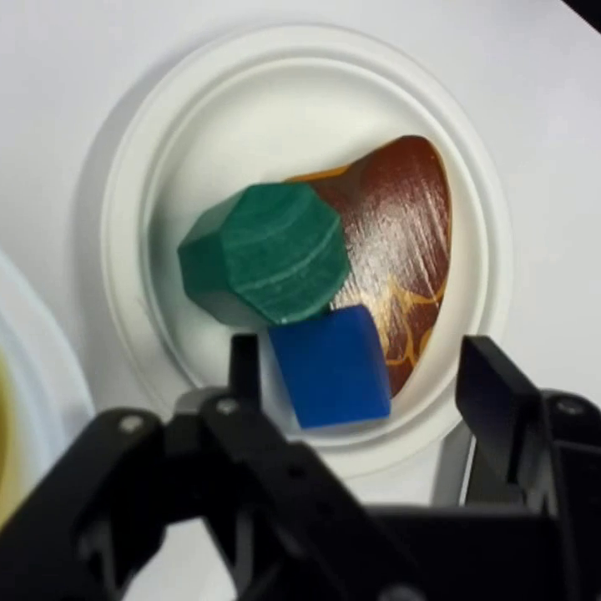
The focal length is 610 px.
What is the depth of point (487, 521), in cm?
9.4
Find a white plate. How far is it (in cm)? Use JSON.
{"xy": [284, 109], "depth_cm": 20.6}
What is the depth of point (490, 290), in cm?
23.3
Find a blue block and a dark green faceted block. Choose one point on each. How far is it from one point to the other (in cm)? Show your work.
Blue block: pixel (333, 366), depth ≈ 19.3 cm
Dark green faceted block: pixel (284, 254), depth ≈ 16.8 cm
Offset in the image plane ≈ 3.8 cm
Depth offset = 19.3 − 16.8 = 2.5 cm
Distance = √(offset in the image plane² + depth offset²) = √(3.8² + 2.5²) = 4.5 cm
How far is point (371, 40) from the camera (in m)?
0.210
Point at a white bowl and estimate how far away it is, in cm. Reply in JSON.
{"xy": [42, 333], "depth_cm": 12.5}
